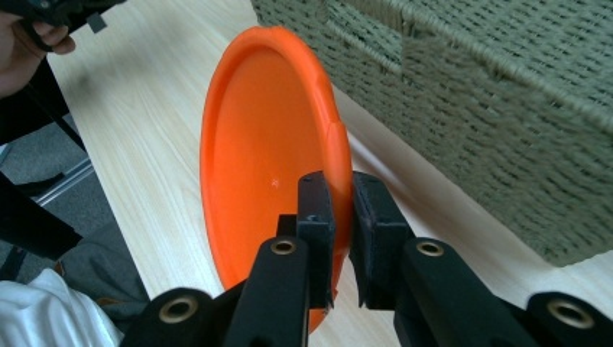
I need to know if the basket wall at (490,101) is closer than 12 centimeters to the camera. no
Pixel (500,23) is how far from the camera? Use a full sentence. Along the camera's viewing axis, pixel (500,23) is 30.0 centimeters out.
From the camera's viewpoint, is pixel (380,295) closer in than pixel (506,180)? yes
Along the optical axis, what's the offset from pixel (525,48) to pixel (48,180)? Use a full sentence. Pixel (48,180) is more remote from the camera than pixel (525,48) by 99.5 centimeters.
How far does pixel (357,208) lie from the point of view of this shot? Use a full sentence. Along the camera's viewing axis, pixel (357,208) is 8.6 centimeters out.
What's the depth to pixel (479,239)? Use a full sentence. The distance between the lens and pixel (479,239) is 22.5 centimeters.
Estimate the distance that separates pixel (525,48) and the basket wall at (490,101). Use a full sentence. The actual distance between pixel (525,48) and the basket wall at (490,101) is close to 17.4 centimeters.
